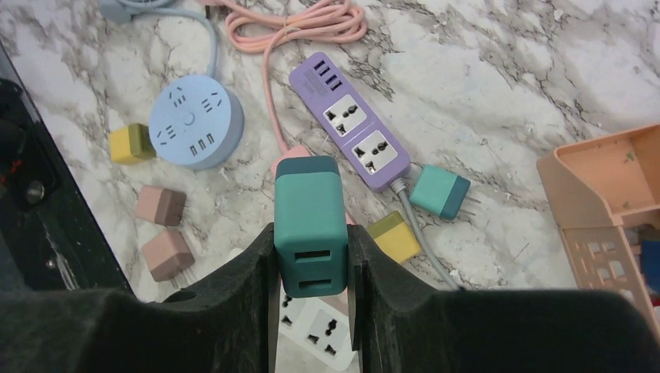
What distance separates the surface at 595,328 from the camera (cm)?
I'd estimate 3.2 cm.
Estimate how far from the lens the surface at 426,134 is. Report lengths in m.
I'd say 0.351 m.
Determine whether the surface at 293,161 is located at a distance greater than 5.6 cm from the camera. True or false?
true
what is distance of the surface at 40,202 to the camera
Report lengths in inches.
That's 17.8 in.
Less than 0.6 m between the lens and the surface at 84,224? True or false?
true
